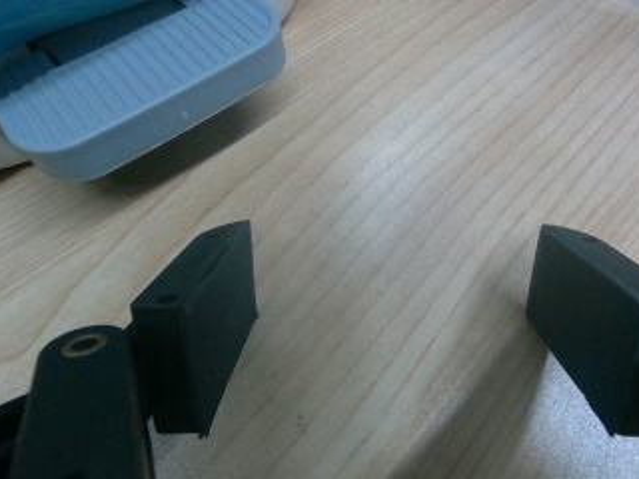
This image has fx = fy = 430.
1. What's the z-distance of the spot at (508,34) from the camera? Roughly is fine. Write numbers in words.
six inches
2. quick check: the spot at (450,138) or the spot at (462,280) closer to cam?
the spot at (462,280)
3. Depth check: is the spot at (328,250) in front of the spot at (256,444) from the camera's point of view? Yes or no?
no
4. What is the depth value of the spot at (266,338)? Roughly is fine. Write numbers in words.
four inches
5. What's the spatial distance between the spot at (508,34) and the spot at (462,280)? Roughly is fine. Write numbers in words.
four inches
